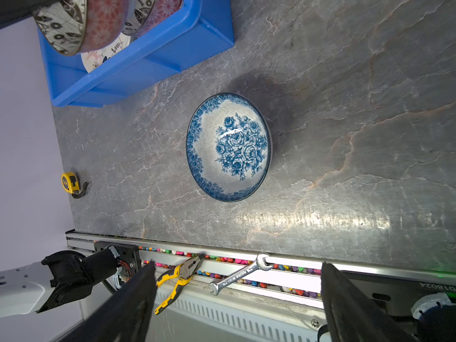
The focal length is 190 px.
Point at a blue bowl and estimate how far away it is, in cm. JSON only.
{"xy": [227, 147], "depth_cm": 27.3}
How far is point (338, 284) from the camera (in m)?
0.080
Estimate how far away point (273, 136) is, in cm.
25.0
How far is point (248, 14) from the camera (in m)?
0.248
